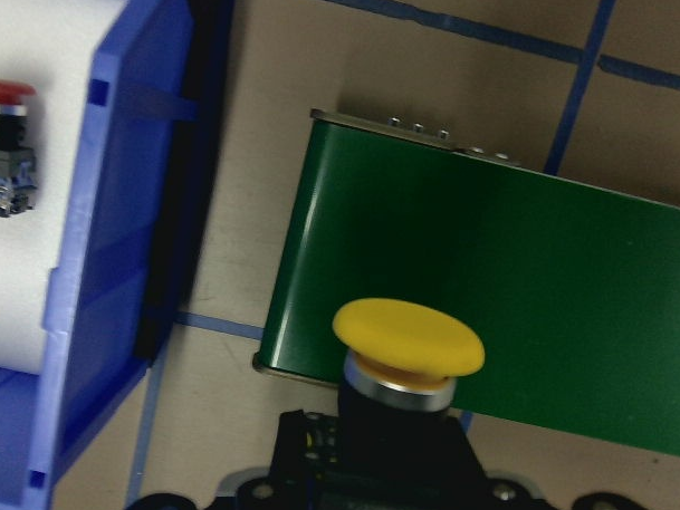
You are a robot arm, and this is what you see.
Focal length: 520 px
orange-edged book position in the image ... no orange-edged book in this image
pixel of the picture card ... not in view
